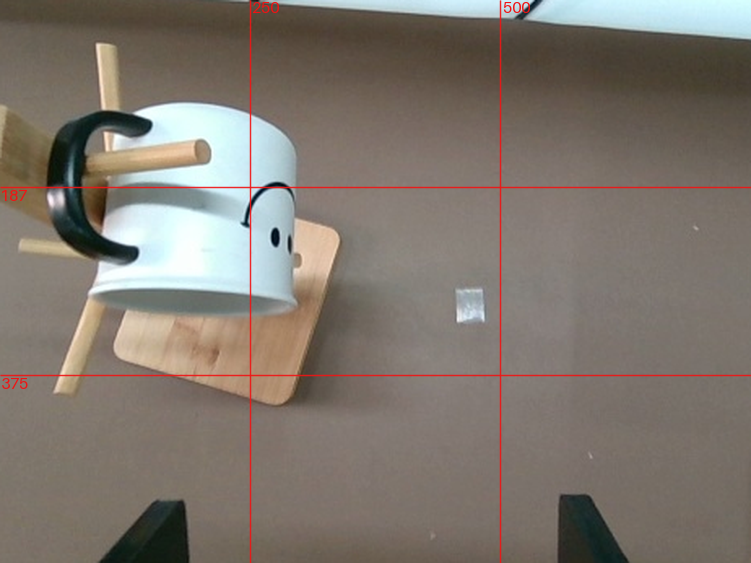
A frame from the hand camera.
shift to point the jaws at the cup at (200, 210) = left: 83 mm / up: 80 mm
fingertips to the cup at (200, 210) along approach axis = 114 mm
